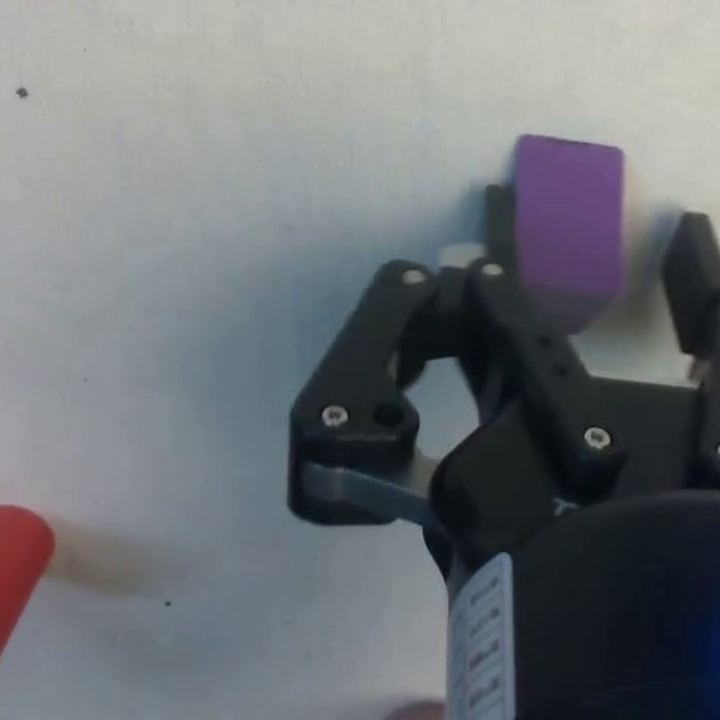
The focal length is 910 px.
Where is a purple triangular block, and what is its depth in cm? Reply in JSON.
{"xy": [569, 210], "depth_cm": 23.3}
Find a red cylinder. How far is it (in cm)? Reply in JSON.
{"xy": [3, 576], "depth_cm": 28.4}
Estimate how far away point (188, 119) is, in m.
0.238
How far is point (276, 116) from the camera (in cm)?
23.8
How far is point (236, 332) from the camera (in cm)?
27.3
